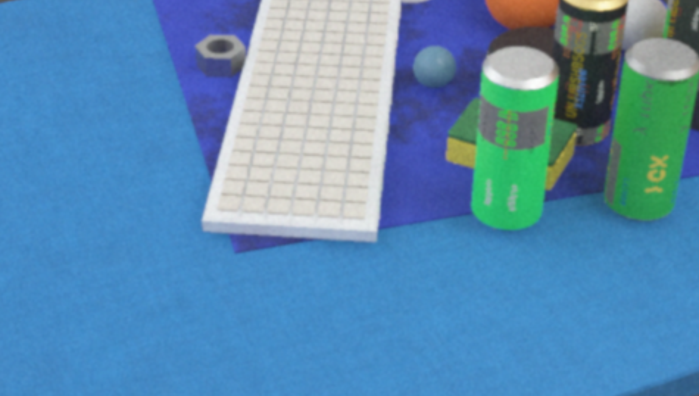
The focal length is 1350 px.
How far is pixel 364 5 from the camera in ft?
4.110

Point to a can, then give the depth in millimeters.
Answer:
(651, 128), 973 millimeters

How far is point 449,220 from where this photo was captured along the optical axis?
1031 millimetres

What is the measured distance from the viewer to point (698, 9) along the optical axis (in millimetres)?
1062

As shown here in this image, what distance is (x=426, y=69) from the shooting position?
3.772 feet

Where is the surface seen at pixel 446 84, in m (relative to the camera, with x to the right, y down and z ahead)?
(0.085, -0.099, 1.178)

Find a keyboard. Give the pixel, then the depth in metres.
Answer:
(309, 118), 1.109 metres

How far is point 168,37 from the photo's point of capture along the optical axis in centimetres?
123.7

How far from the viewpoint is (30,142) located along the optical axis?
43.57 inches

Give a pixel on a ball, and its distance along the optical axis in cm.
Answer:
(434,66), 114.7 cm

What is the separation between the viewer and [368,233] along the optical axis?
999mm

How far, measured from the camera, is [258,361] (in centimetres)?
90.9

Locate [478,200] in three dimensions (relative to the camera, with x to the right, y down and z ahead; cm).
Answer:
(9.7, 0.2, 101.2)
